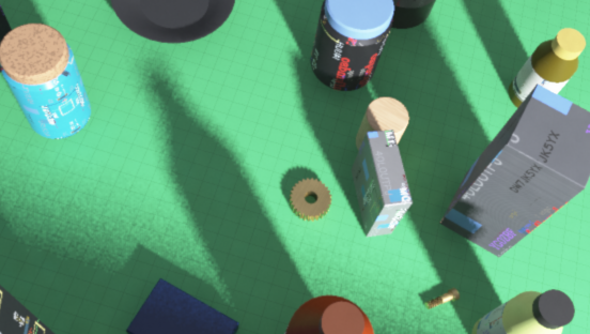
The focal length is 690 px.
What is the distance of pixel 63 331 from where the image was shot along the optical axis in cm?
63.5

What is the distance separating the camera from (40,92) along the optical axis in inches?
24.62

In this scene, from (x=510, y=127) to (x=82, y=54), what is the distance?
463mm

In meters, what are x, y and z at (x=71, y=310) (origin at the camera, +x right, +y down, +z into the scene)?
(-0.209, 0.134, 0.644)

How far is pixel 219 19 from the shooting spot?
775mm

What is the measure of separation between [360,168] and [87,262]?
0.929 feet

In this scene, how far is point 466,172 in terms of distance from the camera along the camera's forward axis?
742 millimetres

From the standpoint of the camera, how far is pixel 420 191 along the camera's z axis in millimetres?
730

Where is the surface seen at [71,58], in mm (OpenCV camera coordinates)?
(-208, -101, 639)

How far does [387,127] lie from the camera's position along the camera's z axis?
27.04 inches

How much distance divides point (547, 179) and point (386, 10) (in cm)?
23.9

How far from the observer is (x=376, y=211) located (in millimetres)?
651

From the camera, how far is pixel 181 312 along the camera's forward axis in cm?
62.2
